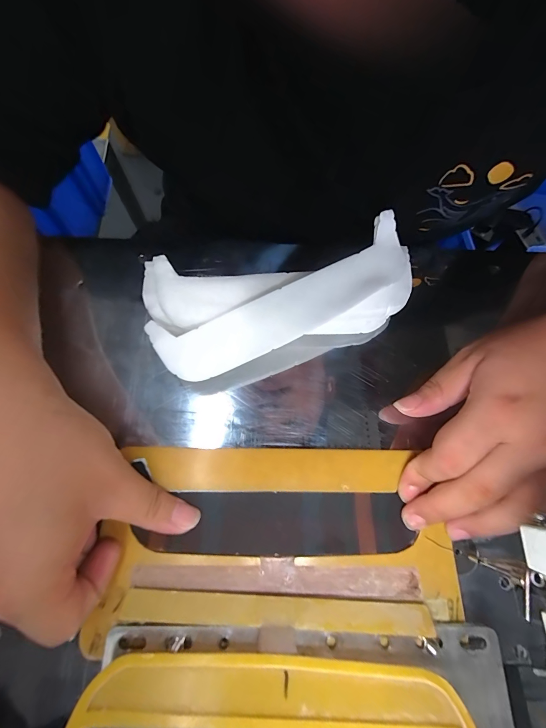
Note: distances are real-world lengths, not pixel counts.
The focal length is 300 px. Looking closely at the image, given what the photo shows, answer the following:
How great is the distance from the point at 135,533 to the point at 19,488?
3.36 inches

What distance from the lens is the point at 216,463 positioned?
21.1 centimetres

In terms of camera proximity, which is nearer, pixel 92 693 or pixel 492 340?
pixel 92 693

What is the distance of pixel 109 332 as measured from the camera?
0.250m

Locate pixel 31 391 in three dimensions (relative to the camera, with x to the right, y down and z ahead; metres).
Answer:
(-0.119, 0.014, 0.150)

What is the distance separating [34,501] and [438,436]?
0.218m

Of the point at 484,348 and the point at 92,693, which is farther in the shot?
the point at 484,348

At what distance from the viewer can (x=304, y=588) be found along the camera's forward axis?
0.187 m

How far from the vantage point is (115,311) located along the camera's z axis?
257mm

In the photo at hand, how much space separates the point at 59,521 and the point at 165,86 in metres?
0.345

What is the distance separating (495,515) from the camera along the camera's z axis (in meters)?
0.176

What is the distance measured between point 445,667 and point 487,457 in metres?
0.116

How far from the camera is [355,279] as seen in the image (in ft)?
0.726

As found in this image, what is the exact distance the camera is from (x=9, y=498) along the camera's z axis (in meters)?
0.132

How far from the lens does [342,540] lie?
0.196 m

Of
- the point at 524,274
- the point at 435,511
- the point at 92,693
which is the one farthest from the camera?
the point at 524,274

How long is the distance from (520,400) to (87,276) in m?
0.329

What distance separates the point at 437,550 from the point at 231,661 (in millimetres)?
136

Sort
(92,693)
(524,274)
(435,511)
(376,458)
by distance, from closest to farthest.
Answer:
1. (92,693)
2. (435,511)
3. (376,458)
4. (524,274)

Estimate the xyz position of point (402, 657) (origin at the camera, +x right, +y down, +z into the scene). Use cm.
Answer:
(7.1, 16.2, 16.8)

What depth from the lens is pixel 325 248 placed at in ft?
0.999

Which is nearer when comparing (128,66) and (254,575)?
(254,575)

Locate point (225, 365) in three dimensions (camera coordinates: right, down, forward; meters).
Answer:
(-0.033, 0.001, 0.214)
